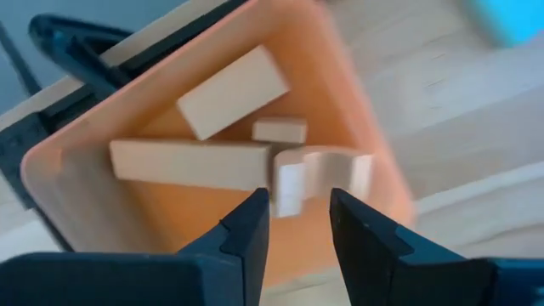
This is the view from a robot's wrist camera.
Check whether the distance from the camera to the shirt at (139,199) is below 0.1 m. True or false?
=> not found
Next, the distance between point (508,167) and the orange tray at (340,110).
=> 0.115 m
